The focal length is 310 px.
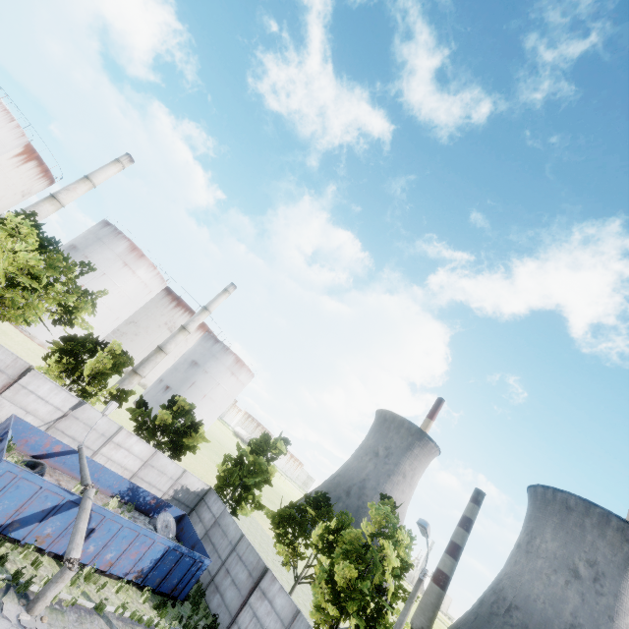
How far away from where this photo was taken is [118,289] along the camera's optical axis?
44.5 metres

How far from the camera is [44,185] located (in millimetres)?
79125

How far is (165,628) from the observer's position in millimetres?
13781

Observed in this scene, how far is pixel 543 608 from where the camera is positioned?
6069cm

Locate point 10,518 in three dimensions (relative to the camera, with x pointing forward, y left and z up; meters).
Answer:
(11.59, 11.21, -7.52)

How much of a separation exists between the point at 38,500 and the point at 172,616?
8920mm

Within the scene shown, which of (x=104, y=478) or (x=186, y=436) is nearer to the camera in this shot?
(x=104, y=478)

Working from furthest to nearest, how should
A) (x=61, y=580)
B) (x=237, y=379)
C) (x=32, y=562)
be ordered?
(x=237, y=379) > (x=32, y=562) > (x=61, y=580)

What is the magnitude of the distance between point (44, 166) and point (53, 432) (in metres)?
84.9

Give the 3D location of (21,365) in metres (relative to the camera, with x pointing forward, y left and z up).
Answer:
(16.61, 15.49, -2.67)

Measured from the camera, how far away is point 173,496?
22.8 metres

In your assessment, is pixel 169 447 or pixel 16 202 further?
pixel 16 202

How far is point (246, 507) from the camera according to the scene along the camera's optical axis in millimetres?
24656

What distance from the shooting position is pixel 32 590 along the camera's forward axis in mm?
10875

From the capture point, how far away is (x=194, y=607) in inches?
658

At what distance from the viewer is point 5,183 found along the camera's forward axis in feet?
228

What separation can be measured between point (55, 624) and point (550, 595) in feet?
288

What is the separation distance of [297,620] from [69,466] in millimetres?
13943

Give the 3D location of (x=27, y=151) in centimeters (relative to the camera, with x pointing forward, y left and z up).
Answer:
(6850, 6261, 3543)

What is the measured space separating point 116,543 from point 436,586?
9642 centimetres

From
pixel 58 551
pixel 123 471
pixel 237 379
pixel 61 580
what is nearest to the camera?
pixel 61 580

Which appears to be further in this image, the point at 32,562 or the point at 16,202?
the point at 16,202

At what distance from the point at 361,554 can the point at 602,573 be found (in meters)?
79.7
